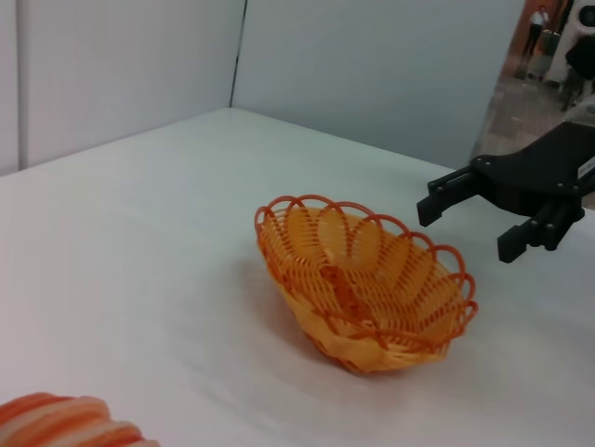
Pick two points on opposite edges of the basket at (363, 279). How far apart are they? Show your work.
Physical span: about 13.6 cm
Edge pixels: (257, 235), (456, 337)
Span in pixels = sqrt((456 - 257)^2 + (337 - 235)^2) = 224 px
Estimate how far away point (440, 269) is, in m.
0.377
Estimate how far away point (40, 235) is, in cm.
40.1
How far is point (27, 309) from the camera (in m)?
0.325
